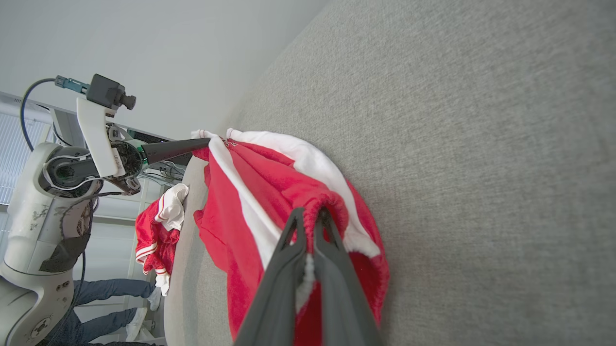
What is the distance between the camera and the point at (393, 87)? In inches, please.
6.9 inches
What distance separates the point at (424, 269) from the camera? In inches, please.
4.8 inches
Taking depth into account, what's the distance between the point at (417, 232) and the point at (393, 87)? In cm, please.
10.6 centimeters
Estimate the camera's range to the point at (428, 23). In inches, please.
6.7 inches
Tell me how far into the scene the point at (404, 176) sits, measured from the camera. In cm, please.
14.6 centimeters
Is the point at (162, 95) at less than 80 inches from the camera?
yes
